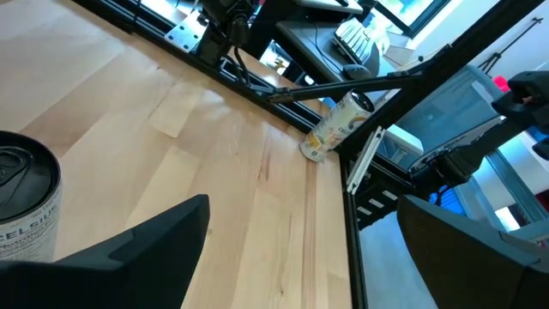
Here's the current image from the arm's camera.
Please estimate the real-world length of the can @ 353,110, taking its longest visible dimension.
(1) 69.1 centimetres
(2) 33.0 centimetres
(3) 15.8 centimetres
(3) 15.8 centimetres
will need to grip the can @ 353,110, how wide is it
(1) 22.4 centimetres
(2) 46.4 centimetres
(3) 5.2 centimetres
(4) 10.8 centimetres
(3) 5.2 centimetres
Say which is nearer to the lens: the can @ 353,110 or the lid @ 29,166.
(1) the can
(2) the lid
(2) the lid
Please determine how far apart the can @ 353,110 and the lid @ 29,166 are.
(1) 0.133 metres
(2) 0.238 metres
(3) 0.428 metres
(3) 0.428 metres
